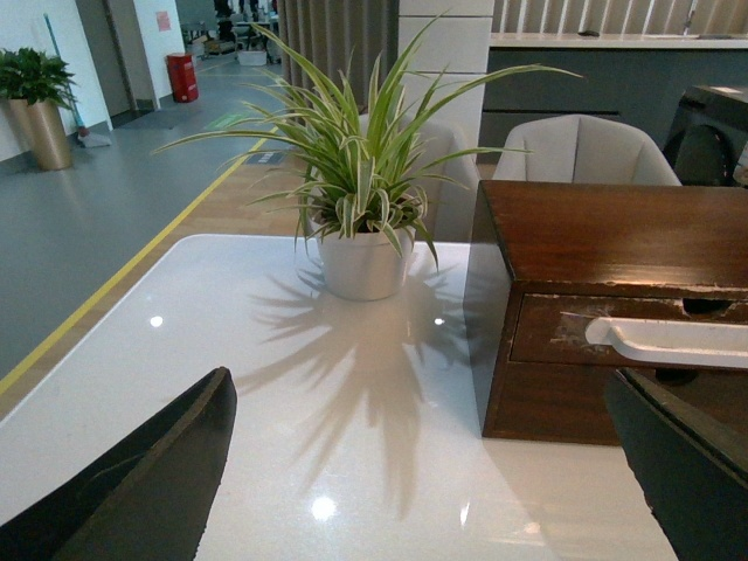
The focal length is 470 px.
Are the gripper fingertips closer than 70 centimeters to the drawer at x=554, y=320? Answer: yes
